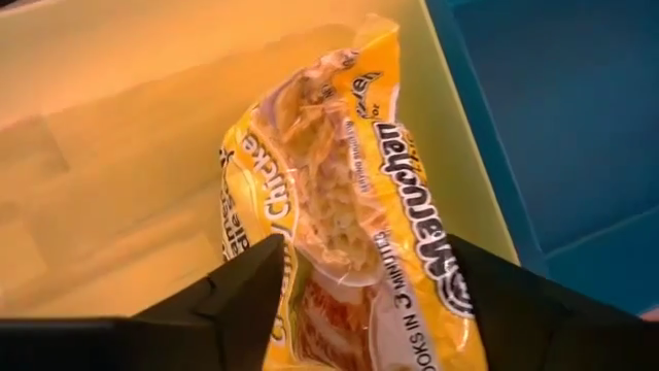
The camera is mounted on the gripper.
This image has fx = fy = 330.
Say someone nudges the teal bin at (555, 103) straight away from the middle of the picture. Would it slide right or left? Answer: right
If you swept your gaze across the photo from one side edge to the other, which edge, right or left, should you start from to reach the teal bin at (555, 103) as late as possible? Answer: left
